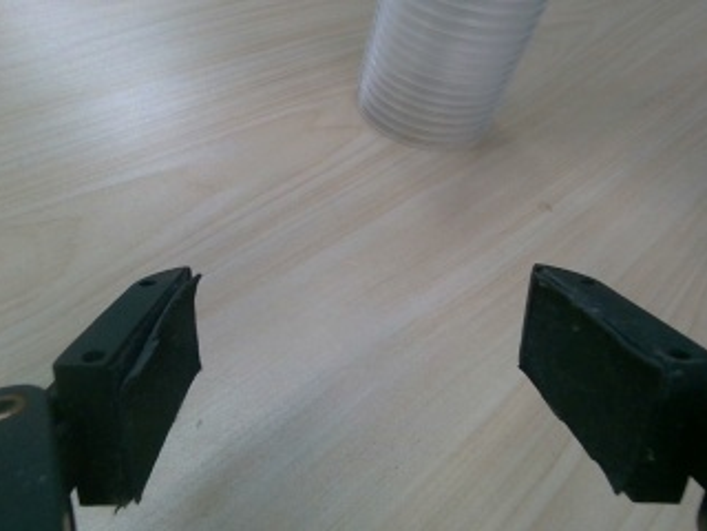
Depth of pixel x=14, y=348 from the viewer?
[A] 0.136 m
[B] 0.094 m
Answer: [A] 0.136 m
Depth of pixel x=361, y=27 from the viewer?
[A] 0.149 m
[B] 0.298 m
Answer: [B] 0.298 m
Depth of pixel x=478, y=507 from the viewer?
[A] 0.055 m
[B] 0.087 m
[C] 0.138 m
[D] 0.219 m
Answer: [C] 0.138 m
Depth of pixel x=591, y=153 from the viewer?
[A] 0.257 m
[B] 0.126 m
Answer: [A] 0.257 m
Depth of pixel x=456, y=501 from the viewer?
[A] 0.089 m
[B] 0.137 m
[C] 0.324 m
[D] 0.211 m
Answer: [B] 0.137 m
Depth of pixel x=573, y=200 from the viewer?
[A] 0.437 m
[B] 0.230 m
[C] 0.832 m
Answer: [B] 0.230 m
